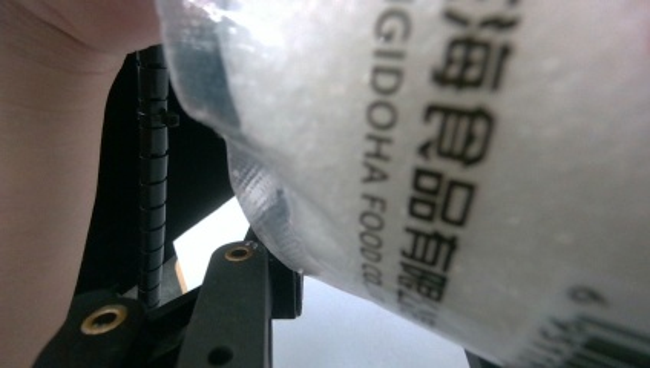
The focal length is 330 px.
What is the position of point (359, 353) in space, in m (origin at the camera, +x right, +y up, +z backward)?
(0.023, -0.113, -0.221)

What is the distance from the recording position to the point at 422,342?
0.210 metres

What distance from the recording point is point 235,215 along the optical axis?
0.371m

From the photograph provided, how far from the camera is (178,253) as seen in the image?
1.201 ft

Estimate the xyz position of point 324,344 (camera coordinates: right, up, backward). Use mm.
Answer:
(0, -114, -235)

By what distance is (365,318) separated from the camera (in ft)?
0.773

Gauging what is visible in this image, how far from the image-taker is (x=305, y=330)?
0.811 ft

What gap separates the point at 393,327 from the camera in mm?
224

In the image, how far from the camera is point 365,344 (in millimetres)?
223

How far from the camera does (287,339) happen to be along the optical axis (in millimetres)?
248

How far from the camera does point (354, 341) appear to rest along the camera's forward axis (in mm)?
228
